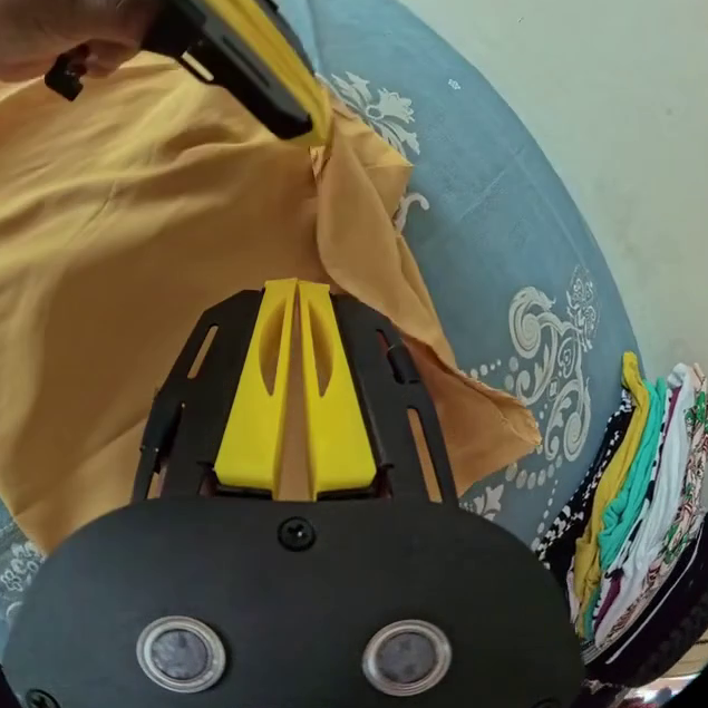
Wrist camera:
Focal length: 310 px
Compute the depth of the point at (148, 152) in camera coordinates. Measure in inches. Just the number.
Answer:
7.0
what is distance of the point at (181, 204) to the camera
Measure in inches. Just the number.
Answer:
7.5
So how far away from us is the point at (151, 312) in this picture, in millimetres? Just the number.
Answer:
185
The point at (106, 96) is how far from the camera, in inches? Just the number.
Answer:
6.6
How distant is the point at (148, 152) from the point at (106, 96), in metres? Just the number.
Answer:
0.111
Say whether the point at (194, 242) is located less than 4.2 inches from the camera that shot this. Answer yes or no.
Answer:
No
